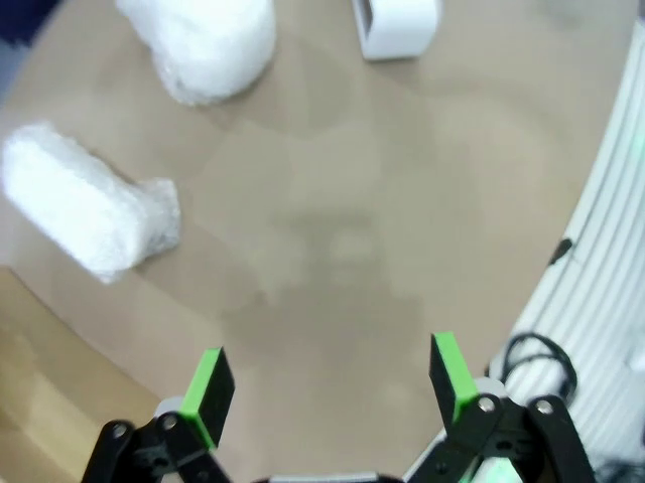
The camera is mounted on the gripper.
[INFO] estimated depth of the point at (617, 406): 42.2 cm
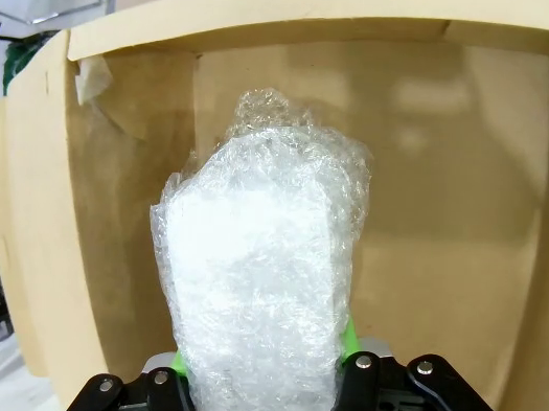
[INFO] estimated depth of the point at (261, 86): 17.6 cm
